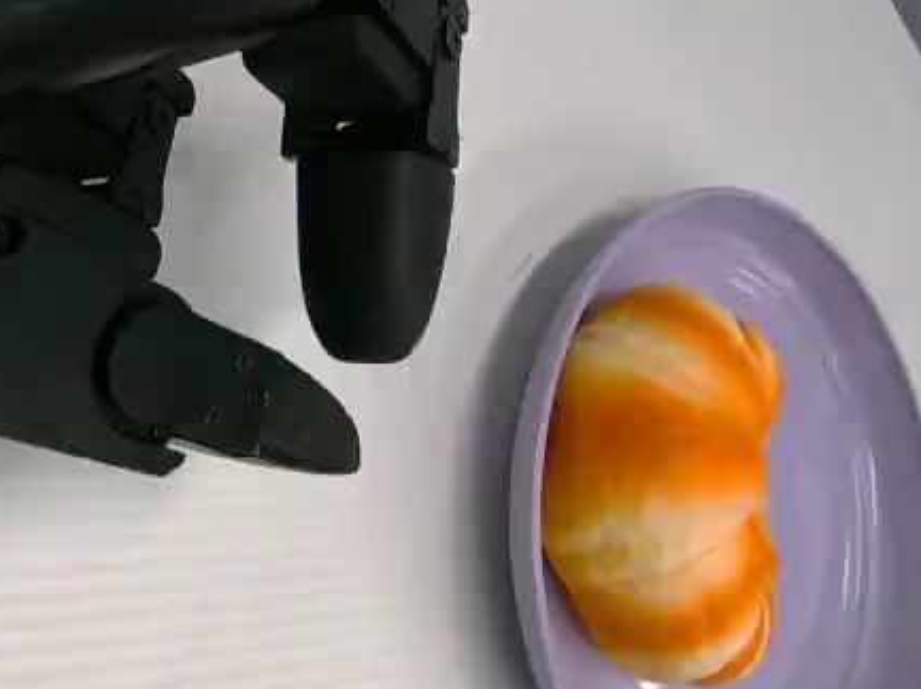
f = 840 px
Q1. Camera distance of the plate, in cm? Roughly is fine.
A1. The distance between the camera and the plate comes out to 28 cm.

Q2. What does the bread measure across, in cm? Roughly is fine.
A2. The width of the bread is 5 cm.

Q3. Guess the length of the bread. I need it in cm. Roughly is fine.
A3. Measured end to end, the bread is approximately 10 cm.

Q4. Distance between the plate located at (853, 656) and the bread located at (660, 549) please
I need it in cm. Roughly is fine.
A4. In the real scene, the plate located at (853, 656) and the bread located at (660, 549) are separated by 14 cm, point to point.

